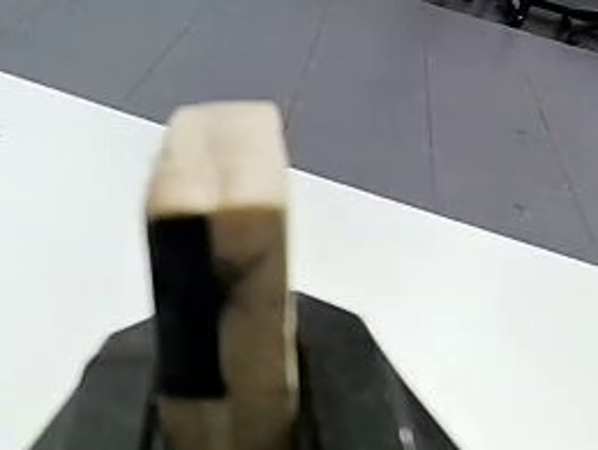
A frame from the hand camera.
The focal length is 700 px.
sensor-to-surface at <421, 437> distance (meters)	0.067
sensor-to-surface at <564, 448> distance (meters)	0.345
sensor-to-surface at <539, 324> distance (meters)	0.430
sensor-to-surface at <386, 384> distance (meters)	0.073
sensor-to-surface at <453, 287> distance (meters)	0.436
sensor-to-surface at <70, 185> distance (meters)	0.400
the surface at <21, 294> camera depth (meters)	0.311
